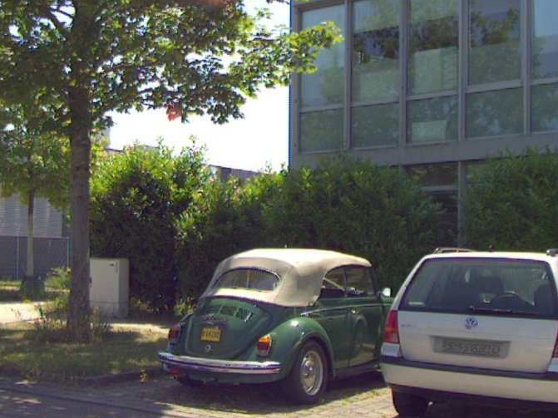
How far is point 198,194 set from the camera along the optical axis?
15.4 metres

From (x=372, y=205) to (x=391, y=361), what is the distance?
6.94m

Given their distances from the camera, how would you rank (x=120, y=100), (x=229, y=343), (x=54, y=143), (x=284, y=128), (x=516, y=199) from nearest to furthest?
(x=229, y=343), (x=120, y=100), (x=516, y=199), (x=284, y=128), (x=54, y=143)

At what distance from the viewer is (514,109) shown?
1704 centimetres

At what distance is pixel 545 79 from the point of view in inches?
660

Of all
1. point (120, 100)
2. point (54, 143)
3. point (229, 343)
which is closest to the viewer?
point (229, 343)

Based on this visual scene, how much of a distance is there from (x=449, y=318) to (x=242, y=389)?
233cm

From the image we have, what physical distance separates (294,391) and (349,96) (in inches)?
448

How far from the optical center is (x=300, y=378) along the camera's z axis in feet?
25.9

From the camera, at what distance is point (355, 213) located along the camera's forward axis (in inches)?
543

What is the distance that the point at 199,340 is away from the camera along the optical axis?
25.9 ft

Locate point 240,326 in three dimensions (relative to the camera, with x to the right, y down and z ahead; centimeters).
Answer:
(-38, 107, 785)

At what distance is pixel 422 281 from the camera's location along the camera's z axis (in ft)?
25.6

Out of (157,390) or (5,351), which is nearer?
(157,390)

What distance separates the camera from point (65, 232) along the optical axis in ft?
37.4

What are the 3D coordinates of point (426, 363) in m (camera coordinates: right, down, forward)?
(1.12, 1.17, 6.66)

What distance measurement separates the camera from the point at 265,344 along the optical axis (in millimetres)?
7703

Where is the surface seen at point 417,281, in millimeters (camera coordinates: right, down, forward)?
(1229, 639, 7794)

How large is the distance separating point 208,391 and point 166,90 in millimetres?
4840

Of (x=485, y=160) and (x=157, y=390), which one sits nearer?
(x=157, y=390)

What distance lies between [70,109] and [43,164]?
10601mm

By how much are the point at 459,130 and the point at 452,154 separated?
1.62 ft
